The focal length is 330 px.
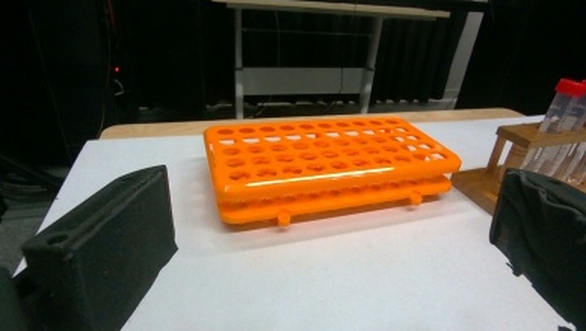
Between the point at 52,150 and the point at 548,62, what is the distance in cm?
188.7

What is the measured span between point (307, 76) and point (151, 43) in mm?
845

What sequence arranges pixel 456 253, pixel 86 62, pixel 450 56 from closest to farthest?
1. pixel 456 253
2. pixel 86 62
3. pixel 450 56

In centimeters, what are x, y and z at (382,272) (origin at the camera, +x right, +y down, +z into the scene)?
(7.0, 8.4, 25.3)

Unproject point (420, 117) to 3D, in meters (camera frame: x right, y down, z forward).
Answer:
(0.247, -0.093, 0.628)

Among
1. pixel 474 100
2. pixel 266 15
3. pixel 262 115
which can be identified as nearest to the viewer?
pixel 474 100

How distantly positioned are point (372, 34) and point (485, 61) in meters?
0.614

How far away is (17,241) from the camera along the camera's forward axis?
3.569 feet

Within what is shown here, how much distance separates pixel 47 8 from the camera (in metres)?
1.096

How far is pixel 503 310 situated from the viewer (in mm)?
229

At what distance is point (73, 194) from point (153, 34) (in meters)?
1.631

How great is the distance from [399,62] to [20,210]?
7.696ft

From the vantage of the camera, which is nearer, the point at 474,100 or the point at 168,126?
the point at 168,126

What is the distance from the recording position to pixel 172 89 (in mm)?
1786

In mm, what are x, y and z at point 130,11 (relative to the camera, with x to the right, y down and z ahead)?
(-854, -811, 1739)

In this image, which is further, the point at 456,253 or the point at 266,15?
the point at 266,15

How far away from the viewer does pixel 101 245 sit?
6.5cm

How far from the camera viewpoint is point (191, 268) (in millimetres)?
246

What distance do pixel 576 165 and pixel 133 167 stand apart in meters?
0.491

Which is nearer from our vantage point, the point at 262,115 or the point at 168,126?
the point at 168,126

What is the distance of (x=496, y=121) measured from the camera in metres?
0.577

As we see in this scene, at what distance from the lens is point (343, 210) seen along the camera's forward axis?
0.320 metres

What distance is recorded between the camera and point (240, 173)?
28.0 centimetres
